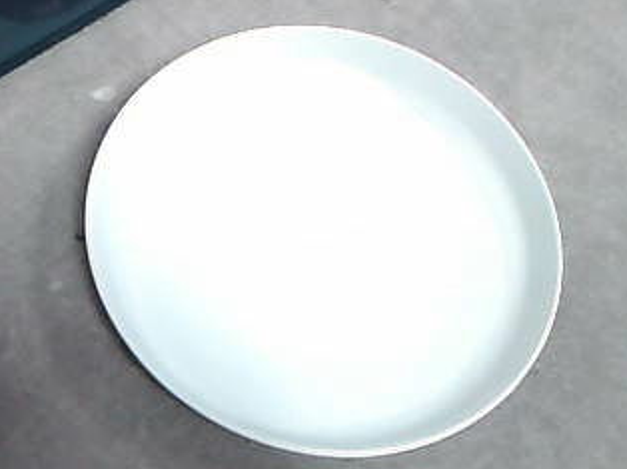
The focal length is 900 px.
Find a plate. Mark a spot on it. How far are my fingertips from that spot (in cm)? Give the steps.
Where the fingertips would meet: at (323, 340), depth ≈ 12.3 cm
Plate: at (322, 226), depth ≈ 36.4 cm
Forward = object depth - fingertip depth = 36.4 - 12.3 = 24.1 cm
Right of the fingertips ≈ 0.1 cm
Down from the fingertips ≈ 1.2 cm
Total distance = √(forward² + right² + down²) = √(24.1² + 0.1² + 1.2²) = 24.1 cm
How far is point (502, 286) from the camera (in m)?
0.359
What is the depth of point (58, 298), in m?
0.333
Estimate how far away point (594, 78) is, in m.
0.440
